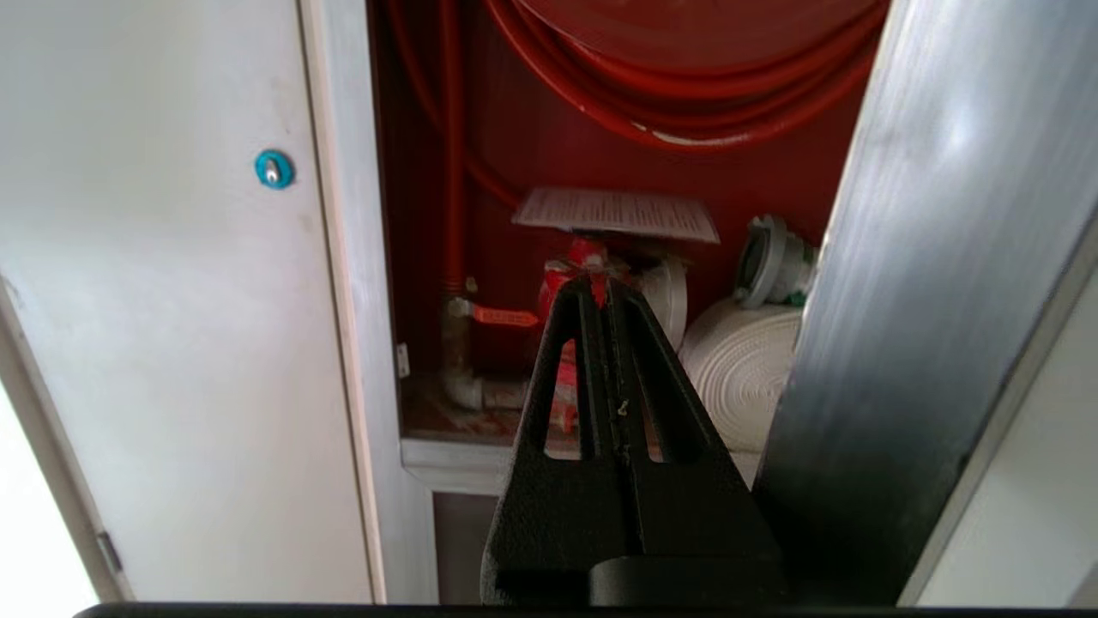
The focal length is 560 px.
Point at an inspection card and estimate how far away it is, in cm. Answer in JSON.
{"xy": [616, 213], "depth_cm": 57.0}
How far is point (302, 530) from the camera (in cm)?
103.9
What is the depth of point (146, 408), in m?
0.92
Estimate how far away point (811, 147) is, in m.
0.63
